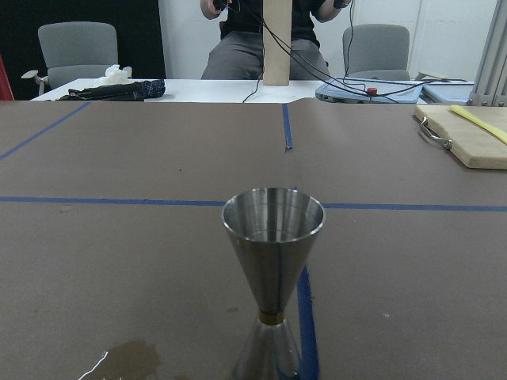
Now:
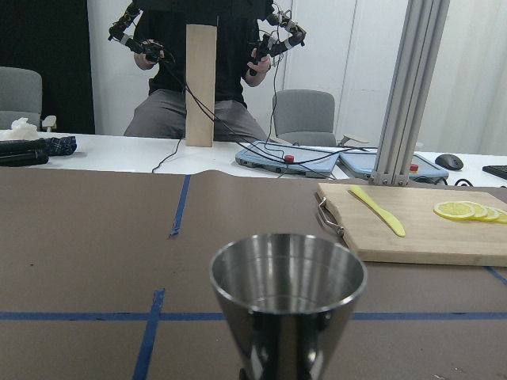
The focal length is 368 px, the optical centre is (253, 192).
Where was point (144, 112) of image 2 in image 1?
[219, 56]
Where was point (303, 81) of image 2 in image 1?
[373, 15]
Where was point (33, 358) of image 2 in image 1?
[210, 228]
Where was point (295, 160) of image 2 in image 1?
[378, 92]
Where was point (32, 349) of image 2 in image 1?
[207, 223]
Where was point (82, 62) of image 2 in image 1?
[152, 12]
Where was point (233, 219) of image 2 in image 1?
[339, 137]
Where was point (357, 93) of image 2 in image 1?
[434, 26]
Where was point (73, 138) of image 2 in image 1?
[162, 80]
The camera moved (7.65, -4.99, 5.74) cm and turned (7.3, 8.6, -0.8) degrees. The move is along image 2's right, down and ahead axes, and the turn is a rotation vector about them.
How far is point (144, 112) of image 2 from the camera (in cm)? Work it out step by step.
In image 1: (219, 56)
Lens distortion: small
With the camera's turn undone = (219, 56) rotated by (-7.3, -8.6, 0.8) degrees = (166, 104)
Shift in x = 166 - 144 = 22 px
Pixels from centre = 166 - 253 = -87 px
Depth = (focal length * move right - pixels from centre * move ahead) / shift = (368 * 7.65 - (-87) * 5.74) / 22 = (2815.2 - (-499.38)) / 22 = 3314.58 / 22 = 150.7 cm
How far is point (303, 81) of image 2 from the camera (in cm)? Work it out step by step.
In image 1: (373, 15)
Lens distortion: small
With the camera's turn undone = (373, 15) rotated by (-7.3, -8.6, 0.8) degrees = (312, 76)
Shift in x = 312 - 303 = 9 px, too small to triangulate
Depth by eye ≈ 253.3 cm
